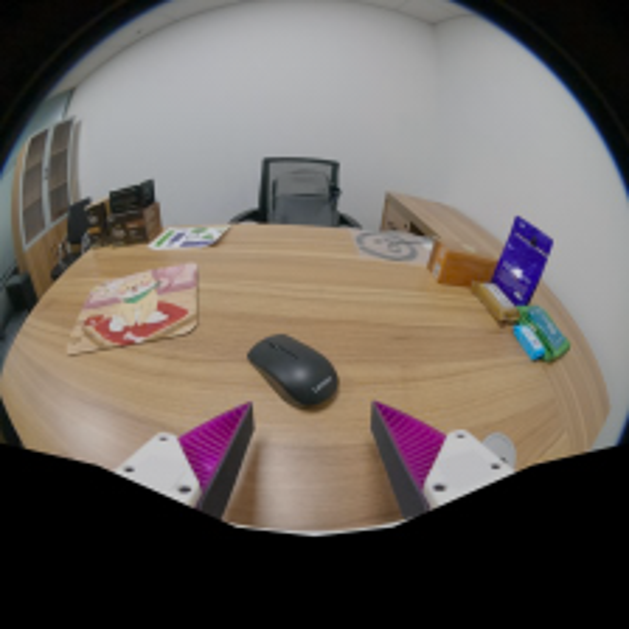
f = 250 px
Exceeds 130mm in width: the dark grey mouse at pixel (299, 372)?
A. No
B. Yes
A
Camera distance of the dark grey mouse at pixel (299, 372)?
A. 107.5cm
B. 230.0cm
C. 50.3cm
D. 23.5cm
D
